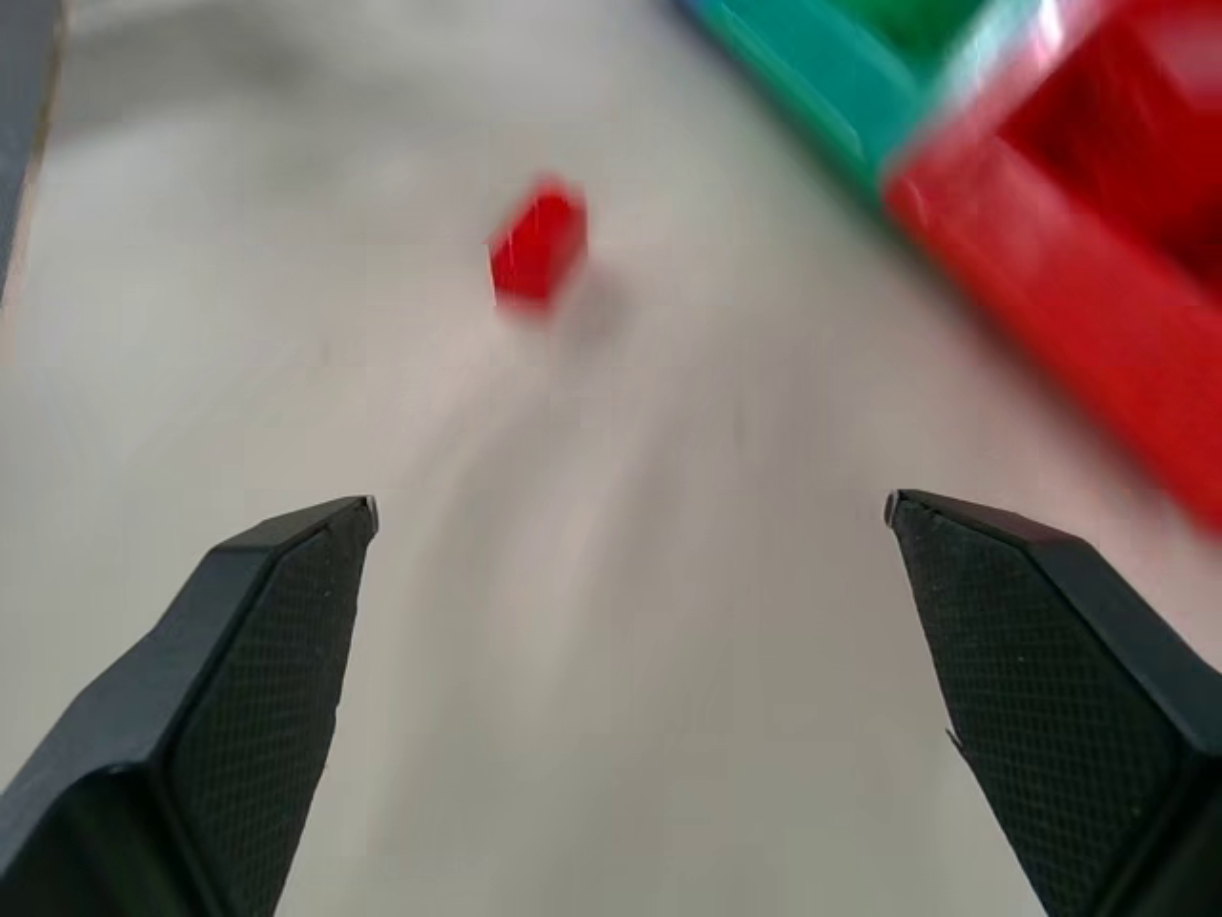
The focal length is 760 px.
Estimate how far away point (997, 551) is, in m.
0.077
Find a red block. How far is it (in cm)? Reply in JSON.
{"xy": [541, 243], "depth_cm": 20.0}
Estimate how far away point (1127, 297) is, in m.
0.151
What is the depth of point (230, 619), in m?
0.064
